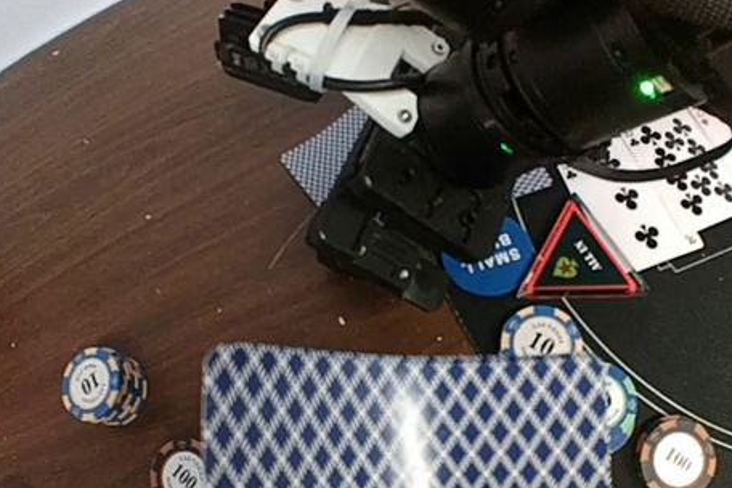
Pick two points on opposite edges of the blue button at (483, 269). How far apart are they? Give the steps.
Physical size ≈ 4.7 cm
Edge pixels: (456, 285), (532, 243)
Size in the image = √((532 − 456)² + (285 − 243)²) = 87 px
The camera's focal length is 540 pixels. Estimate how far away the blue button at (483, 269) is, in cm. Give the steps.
Depth = focal length × physical size / size in the image = 540 × 4.7 / 87 = 29.2 cm
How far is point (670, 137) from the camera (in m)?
0.311
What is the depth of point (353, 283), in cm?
28.8
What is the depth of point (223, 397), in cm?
6.9
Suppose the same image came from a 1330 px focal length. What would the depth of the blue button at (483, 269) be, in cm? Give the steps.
Depth = focal length × physical size / size in the image = 1330 × 4.7 / 87 = 71.9 cm
